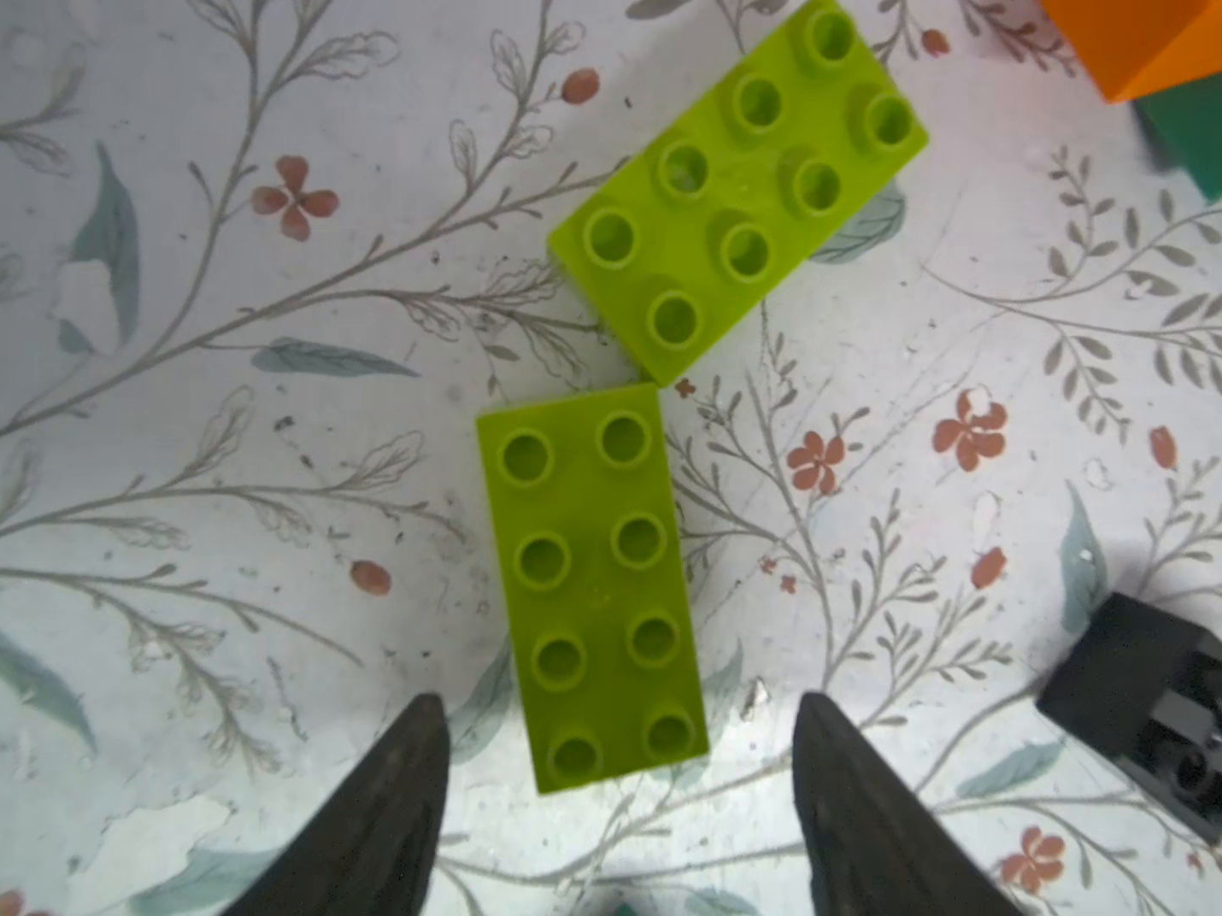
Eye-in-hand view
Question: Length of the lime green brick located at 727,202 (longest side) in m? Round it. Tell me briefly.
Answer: Roughly 0.06 meters at its longest.

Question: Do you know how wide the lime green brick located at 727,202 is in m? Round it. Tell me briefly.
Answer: That'd be about 0.03 meters.

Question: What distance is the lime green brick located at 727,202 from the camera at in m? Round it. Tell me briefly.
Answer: Estimated at 0.09 meters.

